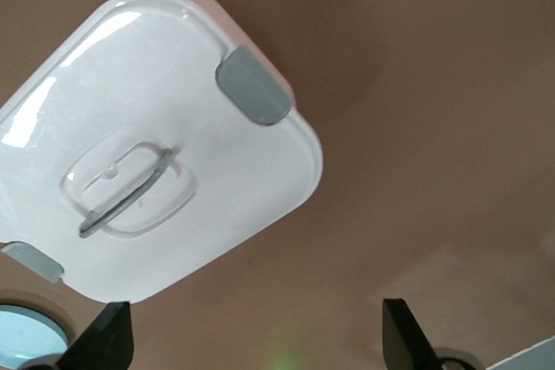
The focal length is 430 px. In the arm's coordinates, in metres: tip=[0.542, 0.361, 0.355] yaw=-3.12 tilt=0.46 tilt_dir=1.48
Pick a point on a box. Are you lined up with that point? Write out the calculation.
Box: at (139, 151)
Where the gripper would land: (288, 27)
Gap right in the image ≈ -0.124 m
Gap up in the image ≈ -0.062 m
Image right, in the arm's axes = (cos(yaw), sin(yaw)) = (cos(-3.12), sin(-3.12)) = (-1.000, -0.022)
Image up, in the arm's axes = (-sin(yaw), cos(yaw)) = (0.022, -1.000)
Move = gap right × image right + gap up × image up = -0.124 × (-1.000, -0.022) + (-0.062) × (0.022, -1.000) = (0.123, 0.065) m
Goal = tip + move = (0.542, 0.361) + (0.123, 0.065) = (0.665, 0.426) m
Distance to move = √(0.123² + 0.065²) = 0.139 m
Lined up (within 0.02 m)? 0.139 ≥ 0.02, so no
